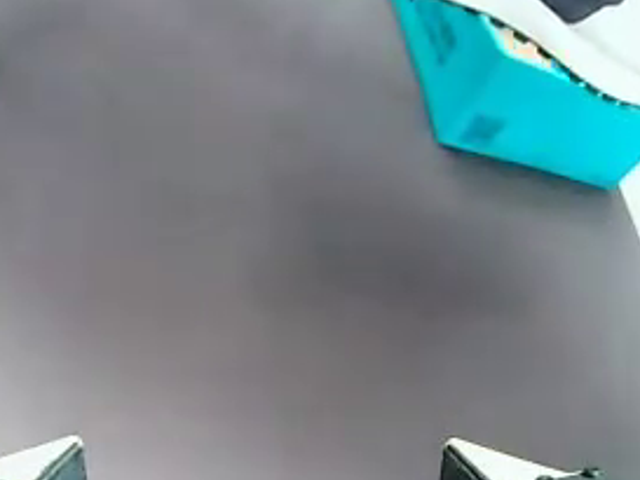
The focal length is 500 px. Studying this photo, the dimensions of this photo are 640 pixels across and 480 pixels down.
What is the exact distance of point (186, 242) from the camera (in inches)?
14.99

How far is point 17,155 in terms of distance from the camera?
373 mm

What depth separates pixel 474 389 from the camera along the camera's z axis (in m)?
0.393

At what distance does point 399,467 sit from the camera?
0.339 metres

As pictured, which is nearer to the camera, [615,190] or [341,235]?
[341,235]

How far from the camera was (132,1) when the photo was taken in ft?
1.728

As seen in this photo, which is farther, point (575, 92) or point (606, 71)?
point (575, 92)

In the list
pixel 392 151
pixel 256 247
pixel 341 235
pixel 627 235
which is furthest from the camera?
pixel 627 235

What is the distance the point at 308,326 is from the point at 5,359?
228 millimetres

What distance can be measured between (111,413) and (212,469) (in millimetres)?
78

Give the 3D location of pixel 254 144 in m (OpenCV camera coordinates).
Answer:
(-0.061, -0.091, 0.456)

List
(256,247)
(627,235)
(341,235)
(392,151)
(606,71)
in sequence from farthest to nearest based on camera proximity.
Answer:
(627,235) > (392,151) > (341,235) > (256,247) > (606,71)

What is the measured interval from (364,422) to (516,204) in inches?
12.41

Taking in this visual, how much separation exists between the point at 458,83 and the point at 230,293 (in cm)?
33.2

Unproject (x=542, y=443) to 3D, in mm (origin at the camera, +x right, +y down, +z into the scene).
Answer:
(205, 178, 386)

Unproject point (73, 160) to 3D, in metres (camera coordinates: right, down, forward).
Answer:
(-0.212, -0.072, 0.388)

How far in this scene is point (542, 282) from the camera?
48.3 centimetres

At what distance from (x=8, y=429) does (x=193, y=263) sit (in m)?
0.188

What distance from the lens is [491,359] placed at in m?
0.414

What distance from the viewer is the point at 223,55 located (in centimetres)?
51.3

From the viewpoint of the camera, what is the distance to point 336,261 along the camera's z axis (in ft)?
1.362

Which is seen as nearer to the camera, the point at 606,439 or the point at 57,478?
the point at 57,478

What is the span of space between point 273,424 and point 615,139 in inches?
20.18
